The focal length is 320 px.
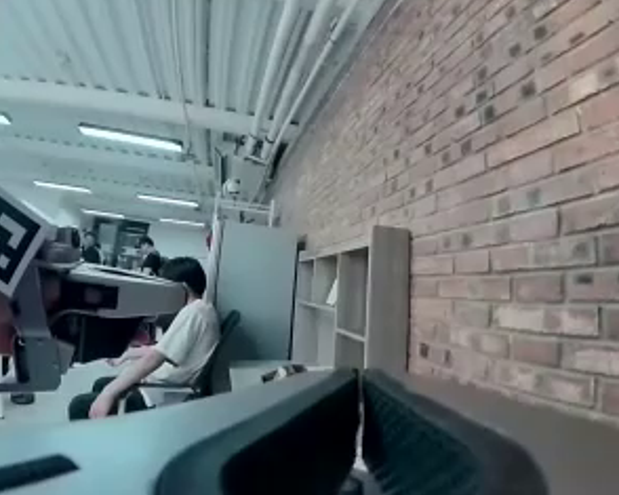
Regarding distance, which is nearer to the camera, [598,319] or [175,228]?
[598,319]

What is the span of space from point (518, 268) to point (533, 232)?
7.7 centimetres

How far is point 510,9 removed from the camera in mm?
549

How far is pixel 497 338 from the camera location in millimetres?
580

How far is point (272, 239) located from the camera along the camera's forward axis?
212.4 cm

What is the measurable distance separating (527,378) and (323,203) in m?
1.516

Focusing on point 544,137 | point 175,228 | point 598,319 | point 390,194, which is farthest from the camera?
point 175,228

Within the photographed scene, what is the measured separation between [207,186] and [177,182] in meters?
0.461

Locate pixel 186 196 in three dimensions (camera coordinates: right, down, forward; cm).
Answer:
(-171.1, -67.3, 432.2)

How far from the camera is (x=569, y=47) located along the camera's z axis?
1.356 feet

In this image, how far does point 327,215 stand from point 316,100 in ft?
3.752

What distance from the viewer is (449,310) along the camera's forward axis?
2.430 feet

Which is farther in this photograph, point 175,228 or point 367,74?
point 175,228

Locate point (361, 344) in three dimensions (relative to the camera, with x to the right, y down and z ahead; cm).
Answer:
(18.0, 35.2, 112.6)

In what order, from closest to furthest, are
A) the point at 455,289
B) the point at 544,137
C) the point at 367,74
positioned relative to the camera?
the point at 544,137 → the point at 455,289 → the point at 367,74

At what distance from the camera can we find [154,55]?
247.0 centimetres

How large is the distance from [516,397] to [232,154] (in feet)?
12.499

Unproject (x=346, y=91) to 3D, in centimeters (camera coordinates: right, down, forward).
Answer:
(19.9, -91.1, 172.6)

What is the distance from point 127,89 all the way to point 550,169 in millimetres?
3820

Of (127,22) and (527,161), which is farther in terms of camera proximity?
(127,22)

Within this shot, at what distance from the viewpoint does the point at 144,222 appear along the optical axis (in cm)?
455.7

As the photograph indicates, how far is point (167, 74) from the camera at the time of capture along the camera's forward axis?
2.759m

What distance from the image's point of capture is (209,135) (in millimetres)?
3805
